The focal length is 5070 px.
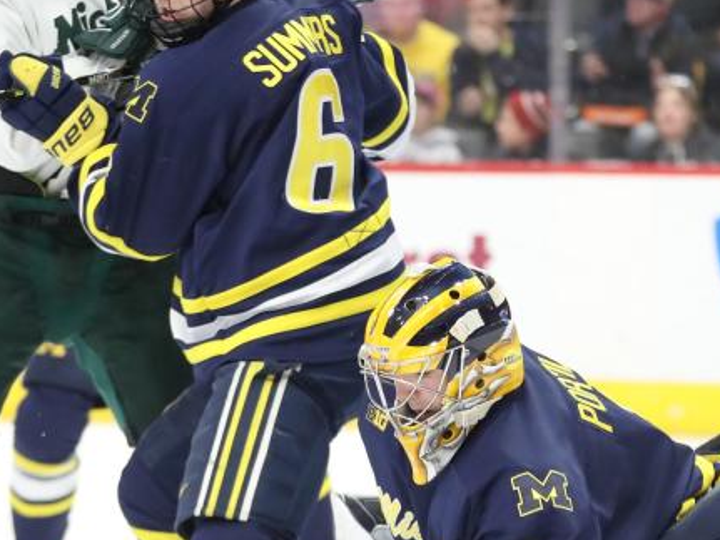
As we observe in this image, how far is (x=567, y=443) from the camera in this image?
19.9 ft

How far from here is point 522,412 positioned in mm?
6052

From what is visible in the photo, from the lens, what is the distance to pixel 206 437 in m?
6.90

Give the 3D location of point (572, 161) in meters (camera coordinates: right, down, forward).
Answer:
(0.63, -0.32, 15.04)

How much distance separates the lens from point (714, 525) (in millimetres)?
6424

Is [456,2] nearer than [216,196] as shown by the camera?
No

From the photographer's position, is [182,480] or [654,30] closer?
[182,480]

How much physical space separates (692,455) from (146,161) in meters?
0.85

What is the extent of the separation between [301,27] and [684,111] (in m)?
7.88

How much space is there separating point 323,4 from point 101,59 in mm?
793

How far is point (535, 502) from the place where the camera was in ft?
19.2

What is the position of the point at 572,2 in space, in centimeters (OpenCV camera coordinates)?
(63, -80, 1511)

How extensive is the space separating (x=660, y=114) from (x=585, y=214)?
1.40ft

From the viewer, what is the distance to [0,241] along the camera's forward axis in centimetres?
783

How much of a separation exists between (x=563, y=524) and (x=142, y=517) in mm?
1899

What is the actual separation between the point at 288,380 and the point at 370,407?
2.62ft

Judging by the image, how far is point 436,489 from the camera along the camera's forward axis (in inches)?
239

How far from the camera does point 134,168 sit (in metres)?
6.79

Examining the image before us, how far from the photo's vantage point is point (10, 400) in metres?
15.0

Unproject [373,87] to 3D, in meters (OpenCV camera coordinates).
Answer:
(0.02, -0.26, 7.35)
